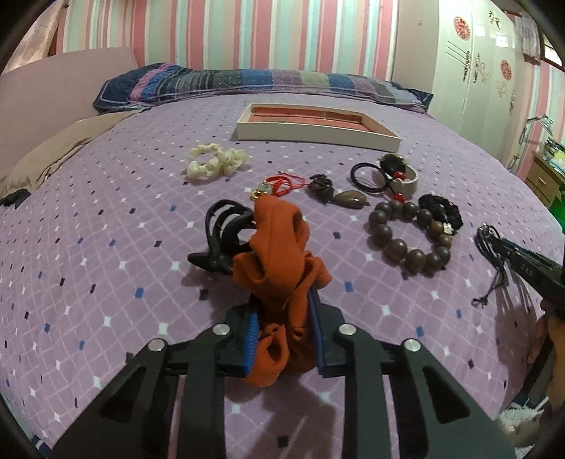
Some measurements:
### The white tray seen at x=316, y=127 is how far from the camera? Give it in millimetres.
359 millimetres

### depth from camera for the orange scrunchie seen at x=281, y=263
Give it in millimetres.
89 millimetres

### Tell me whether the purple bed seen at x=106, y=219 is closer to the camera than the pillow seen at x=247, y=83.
yes

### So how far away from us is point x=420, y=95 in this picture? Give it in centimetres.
111.2 centimetres

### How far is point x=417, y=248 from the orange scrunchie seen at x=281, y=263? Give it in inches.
6.3 inches

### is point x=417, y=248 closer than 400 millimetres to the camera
yes

